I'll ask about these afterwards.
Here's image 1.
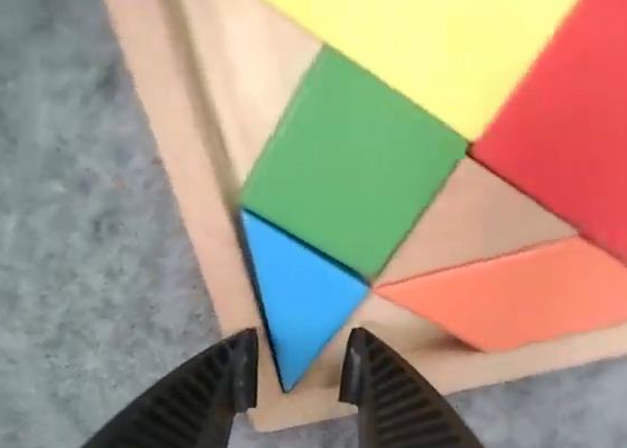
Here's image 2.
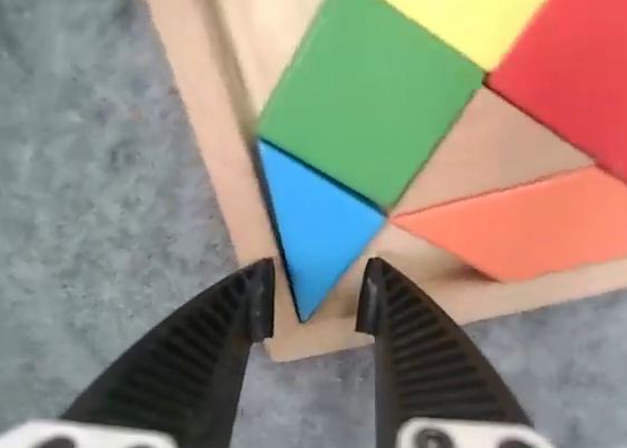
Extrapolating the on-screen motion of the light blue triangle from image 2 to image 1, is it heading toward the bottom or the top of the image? The bottom.
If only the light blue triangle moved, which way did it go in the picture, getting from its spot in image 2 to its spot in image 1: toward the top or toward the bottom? Toward the bottom.
